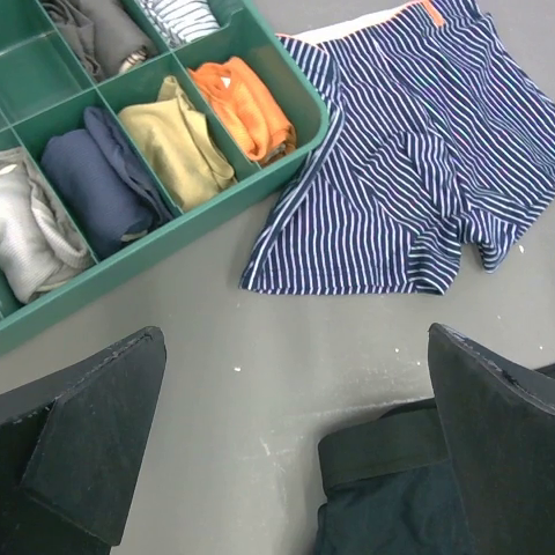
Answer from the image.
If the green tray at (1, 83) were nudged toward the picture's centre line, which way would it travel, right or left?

right

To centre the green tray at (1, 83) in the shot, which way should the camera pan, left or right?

left

